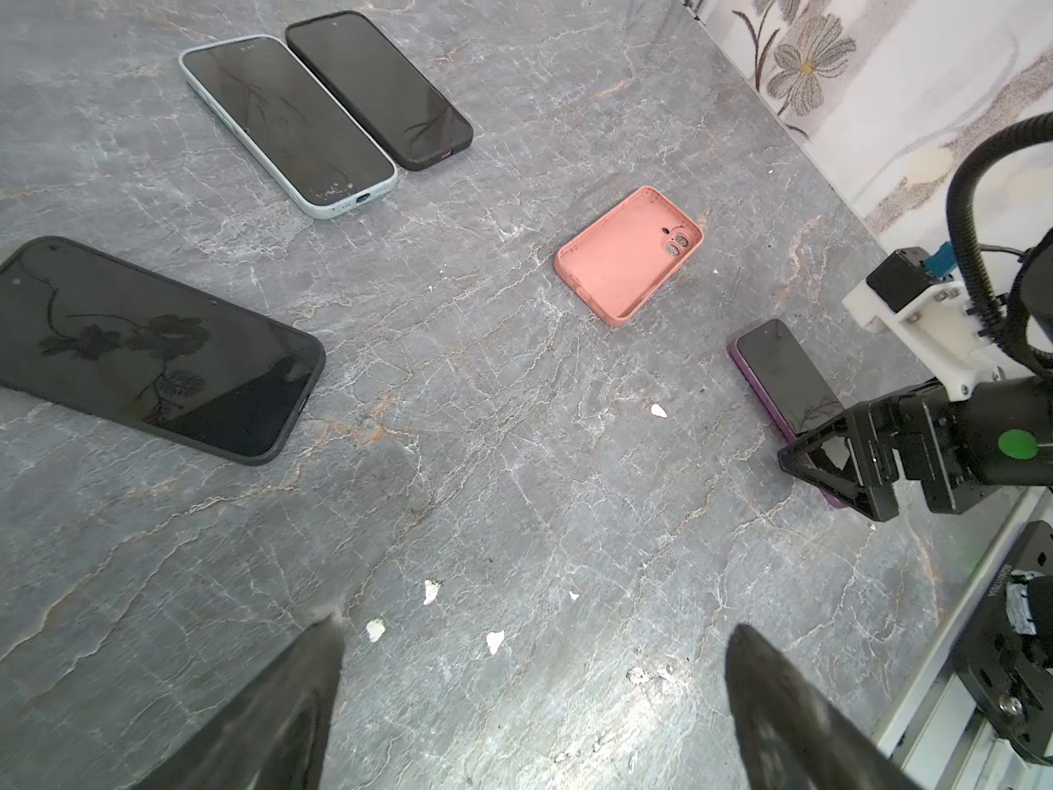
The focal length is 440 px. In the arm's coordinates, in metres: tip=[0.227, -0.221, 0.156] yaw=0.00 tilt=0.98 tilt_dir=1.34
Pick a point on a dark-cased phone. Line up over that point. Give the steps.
Dark-cased phone: at (74, 327)
Spot straight below the gripper: (432, 639)
Offset right in the picture ≈ -0.190 m
Offset up in the picture ≈ 0.130 m
Picture right, in the arm's axes = (cos(yaw), sin(yaw)) = (cos(0.00), sin(0.00)) = (1.000, 0.000)
Picture up, in the arm's axes = (-sin(yaw), cos(yaw)) = (0.000, 1.000)
Move = offset right * picture right + offset up * picture up = -0.190 * (1.000, 0.000) + 0.130 * (0.000, 1.000) = (-0.190, 0.130) m
Target = tip + move = (0.227, -0.221) + (-0.190, 0.130) = (0.037, -0.091) m
Distance to move = sqrt((-0.190)^2 + 0.130^2) = 0.230 m
Lined up to begin with (within 0.02 m)? 0.230 >= 0.02, so no
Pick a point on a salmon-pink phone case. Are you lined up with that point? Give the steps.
Salmon-pink phone case: at (631, 251)
Spot straight below the gripper: (432, 639)
Offset right in the picture ≈ 0.141 m
Offset up in the picture ≈ 0.274 m
Picture right, in the arm's axes = (cos(yaw), sin(yaw)) = (cos(0.00), sin(0.00)) = (1.000, 0.000)
Picture up, in the arm's axes = (-sin(yaw), cos(yaw)) = (0.000, 1.000)
Move = offset right * picture right + offset up * picture up = 0.141 * (1.000, 0.000) + 0.274 * (0.000, 1.000) = (0.141, 0.274) m
Target = tip + move = (0.227, -0.221) + (0.141, 0.274) = (0.368, 0.053) m
Distance to move = sqrt(0.141^2 + 0.274^2) = 0.308 m
Lined up (within 0.02 m)? 0.308 >= 0.02, so no
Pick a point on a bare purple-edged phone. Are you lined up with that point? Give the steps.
Bare purple-edged phone: at (776, 366)
Spot straight below the gripper: (432, 639)
Offset right in the picture ≈ 0.263 m
Offset up in the picture ≈ 0.186 m
Picture right, in the arm's axes = (cos(yaw), sin(yaw)) = (cos(0.00), sin(0.00)) = (1.000, 0.000)
Picture up, in the arm's axes = (-sin(yaw), cos(yaw)) = (0.000, 1.000)
Move = offset right * picture right + offset up * picture up = 0.263 * (1.000, 0.000) + 0.186 * (0.000, 1.000) = (0.263, 0.186) m
Target = tip + move = (0.227, -0.221) + (0.263, 0.186) = (0.490, -0.035) m
Distance to move = sqrt(0.263^2 + 0.186^2) = 0.322 m
Lined up (within 0.02 m)? 0.322 >= 0.02, so no
